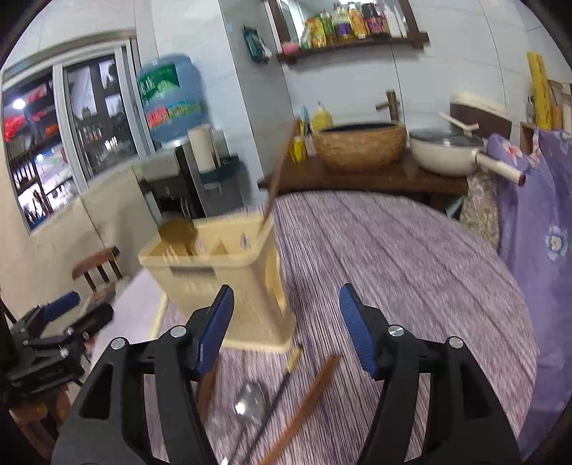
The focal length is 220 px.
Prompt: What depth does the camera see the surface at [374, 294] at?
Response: 0.285 m

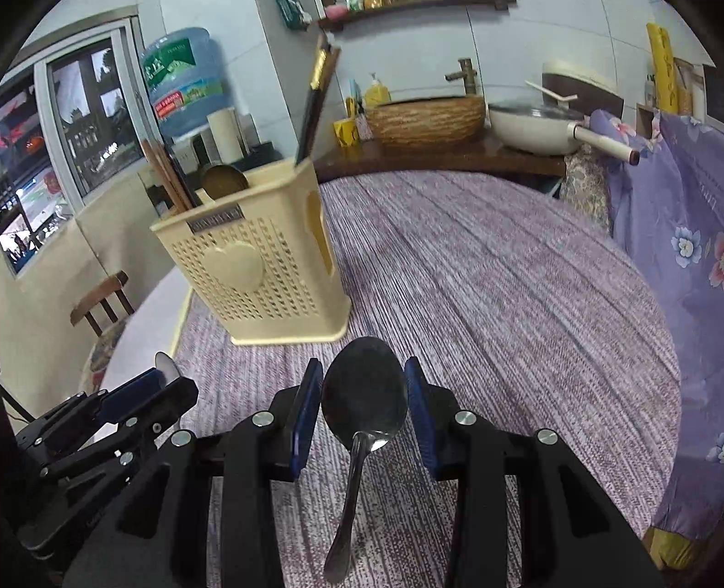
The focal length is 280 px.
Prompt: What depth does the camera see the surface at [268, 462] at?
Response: 0.064 m

